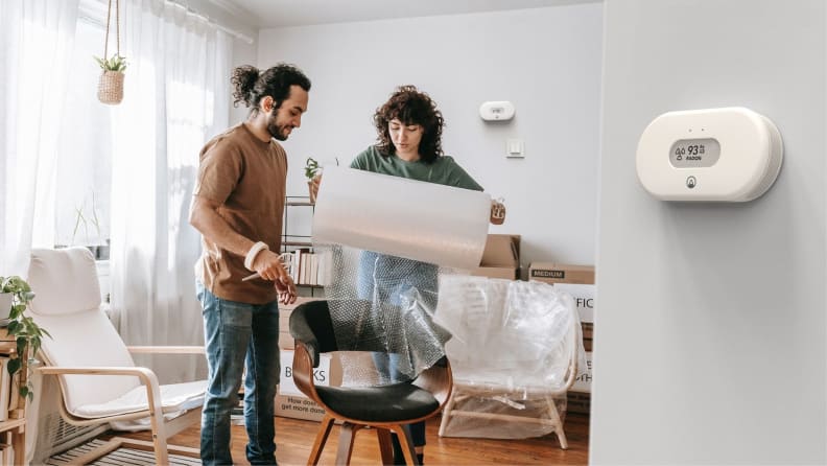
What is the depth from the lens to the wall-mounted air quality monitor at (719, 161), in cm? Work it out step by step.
Edge pixels: (635, 154), (784, 154)
Physical size parallel to the image plane ≈ 11.8 cm
Size in the image = 784 − 635 = 149 px
Focal length ≈ 570 px
Distance = focal length × physical size / size in the image = 570 × 11.8 / 149 = 45.1 cm
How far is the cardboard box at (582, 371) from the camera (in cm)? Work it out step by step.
Edge pixels: (585, 351), (579, 392)
Physical size parallel to the image plane ≈ 21.8 cm
Size in the image = √((585 − 579)² + (392 − 351)²) = 41 px
Distance = focal length × physical size / size in the image = 570 × 21.8 / 41 = 303.1 cm
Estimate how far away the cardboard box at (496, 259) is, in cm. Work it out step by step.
Edge pixels: (472, 272), (519, 272)
Physical size parallel to the image plane ≈ 26.5 cm
Size in the image = 519 − 472 = 47 px
Distance = focal length × physical size / size in the image = 570 × 26.5 / 47 = 321.4 cm
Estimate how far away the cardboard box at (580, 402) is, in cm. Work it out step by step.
Edge pixels: (566, 403), (590, 403)
Physical size parallel to the image plane ≈ 13.0 cm
Size in the image = 590 − 566 = 24 px
Distance = focal length × physical size / size in the image = 570 × 13.0 / 24 = 308.8 cm
